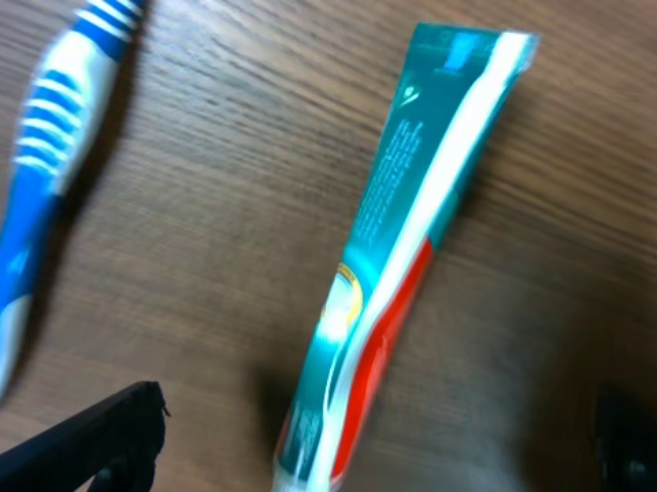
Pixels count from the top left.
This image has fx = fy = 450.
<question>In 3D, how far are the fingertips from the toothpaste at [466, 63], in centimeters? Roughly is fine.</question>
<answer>~8 cm</answer>
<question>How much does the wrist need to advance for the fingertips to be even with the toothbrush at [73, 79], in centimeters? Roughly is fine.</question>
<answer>~3 cm</answer>
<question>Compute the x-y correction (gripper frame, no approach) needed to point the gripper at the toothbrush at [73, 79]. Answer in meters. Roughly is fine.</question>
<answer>left by 0.07 m and up by 0.06 m</answer>
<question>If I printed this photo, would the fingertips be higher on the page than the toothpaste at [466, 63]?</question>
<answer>no</answer>
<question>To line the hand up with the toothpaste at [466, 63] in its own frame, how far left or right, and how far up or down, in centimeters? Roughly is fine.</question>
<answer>right by 2 cm and up by 7 cm</answer>
